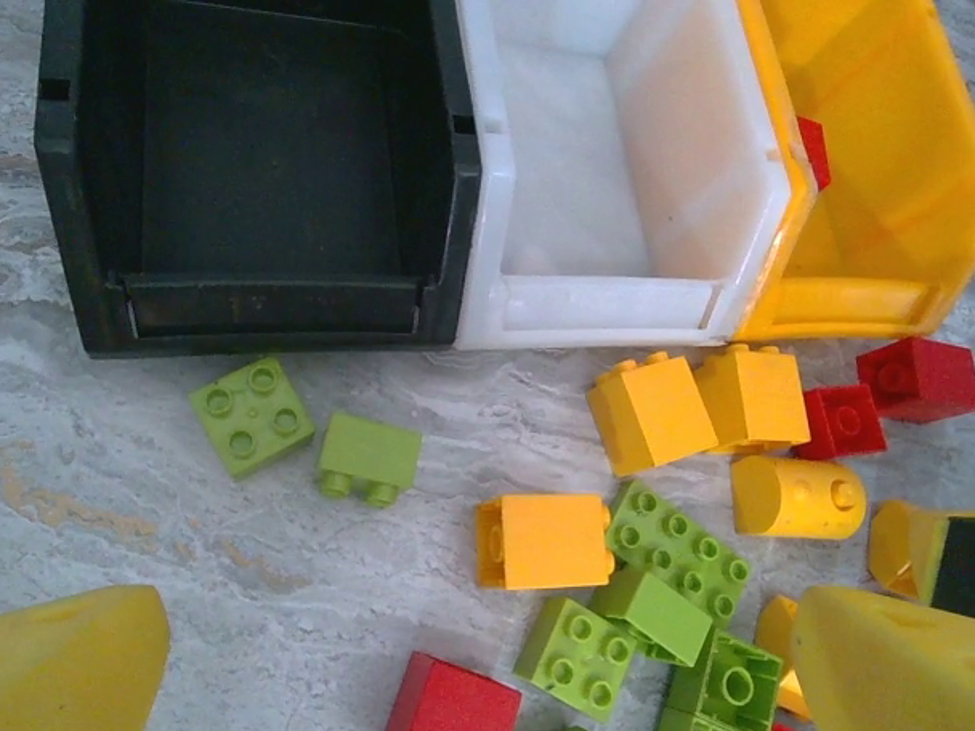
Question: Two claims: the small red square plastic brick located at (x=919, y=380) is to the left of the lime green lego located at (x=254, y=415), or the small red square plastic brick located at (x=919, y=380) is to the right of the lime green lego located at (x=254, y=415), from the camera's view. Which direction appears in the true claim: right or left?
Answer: right

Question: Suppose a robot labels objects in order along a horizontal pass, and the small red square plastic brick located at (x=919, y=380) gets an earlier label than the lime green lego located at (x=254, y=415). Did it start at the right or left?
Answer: right

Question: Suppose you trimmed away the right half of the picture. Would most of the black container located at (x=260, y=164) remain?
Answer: yes

